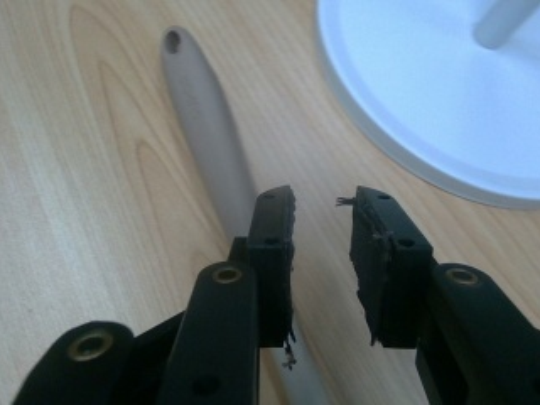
For this image, determine the depth of the surface at [483, 113]. I need it in inches.
7.5

The surface at [14, 54] vs the surface at [517, 365], which is nearer the lens?
surface at [517, 365]

how far away is the surface at [434, 157] from the camera in this shot
I need it in inches.
6.9

distance from the surface at [517, 365] to the surface at [162, 179], in inches?
5.8

What is the depth value of the surface at [198, 51], in inches?
7.3

